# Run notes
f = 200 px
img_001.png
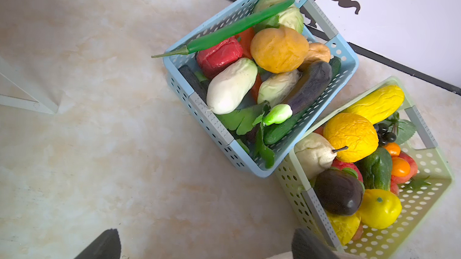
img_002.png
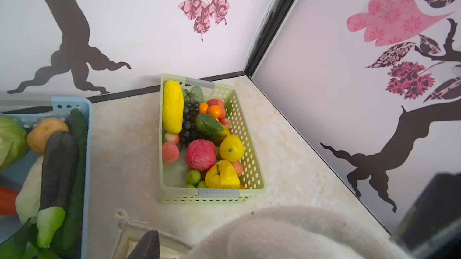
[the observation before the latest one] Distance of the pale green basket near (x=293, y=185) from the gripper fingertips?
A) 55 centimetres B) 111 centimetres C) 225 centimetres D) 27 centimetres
D
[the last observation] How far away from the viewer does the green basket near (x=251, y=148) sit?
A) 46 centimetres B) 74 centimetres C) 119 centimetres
A
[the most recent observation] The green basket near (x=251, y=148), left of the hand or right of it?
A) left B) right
B
